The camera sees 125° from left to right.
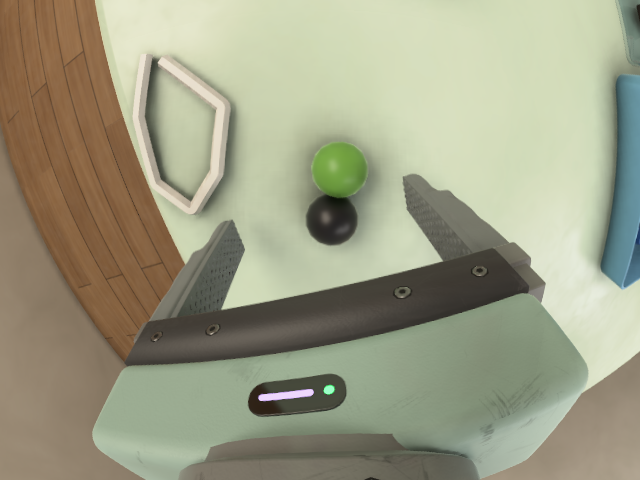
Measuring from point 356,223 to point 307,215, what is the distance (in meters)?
0.032

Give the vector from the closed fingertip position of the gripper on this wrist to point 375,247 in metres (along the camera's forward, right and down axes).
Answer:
(0.040, 0.043, 0.022)

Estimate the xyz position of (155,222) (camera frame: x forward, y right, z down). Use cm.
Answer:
(97.3, -61.2, -6.5)

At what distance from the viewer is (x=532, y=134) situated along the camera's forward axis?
184mm

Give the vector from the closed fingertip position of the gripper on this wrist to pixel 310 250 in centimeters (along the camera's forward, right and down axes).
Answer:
(3.9, -0.7, 2.4)

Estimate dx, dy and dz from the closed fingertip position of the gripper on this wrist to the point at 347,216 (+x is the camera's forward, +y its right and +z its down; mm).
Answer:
(-5, 17, 2)

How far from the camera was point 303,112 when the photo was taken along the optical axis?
0.589 feet

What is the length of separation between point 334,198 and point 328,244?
3.0 cm

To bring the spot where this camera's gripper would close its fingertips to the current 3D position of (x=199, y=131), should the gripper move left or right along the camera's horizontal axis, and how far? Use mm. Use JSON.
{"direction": "left", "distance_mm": 83}

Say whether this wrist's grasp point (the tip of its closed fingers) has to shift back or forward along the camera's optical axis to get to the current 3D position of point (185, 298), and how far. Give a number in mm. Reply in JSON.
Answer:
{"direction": "back", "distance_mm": 72}

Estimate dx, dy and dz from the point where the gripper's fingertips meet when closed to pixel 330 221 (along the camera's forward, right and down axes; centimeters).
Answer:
(-0.8, 0.6, 0.5)

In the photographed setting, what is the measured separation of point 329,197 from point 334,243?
29 mm

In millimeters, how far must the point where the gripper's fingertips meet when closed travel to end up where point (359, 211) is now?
39

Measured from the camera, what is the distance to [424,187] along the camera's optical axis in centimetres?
14.8

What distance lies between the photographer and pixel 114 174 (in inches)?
34.70

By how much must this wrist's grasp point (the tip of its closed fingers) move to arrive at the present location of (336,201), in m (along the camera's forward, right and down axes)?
(-0.004, 0.010, -0.007)

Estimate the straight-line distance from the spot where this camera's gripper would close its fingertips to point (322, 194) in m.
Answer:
0.025

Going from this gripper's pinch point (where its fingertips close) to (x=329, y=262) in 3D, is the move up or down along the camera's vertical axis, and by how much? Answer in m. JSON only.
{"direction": "down", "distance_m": 0.034}

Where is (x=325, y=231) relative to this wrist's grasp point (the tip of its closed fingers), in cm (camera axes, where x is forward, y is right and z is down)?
(-0.5, 0.3, 1.1)

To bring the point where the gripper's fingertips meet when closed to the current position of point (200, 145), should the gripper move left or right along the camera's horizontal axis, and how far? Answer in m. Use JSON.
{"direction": "left", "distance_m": 0.083}
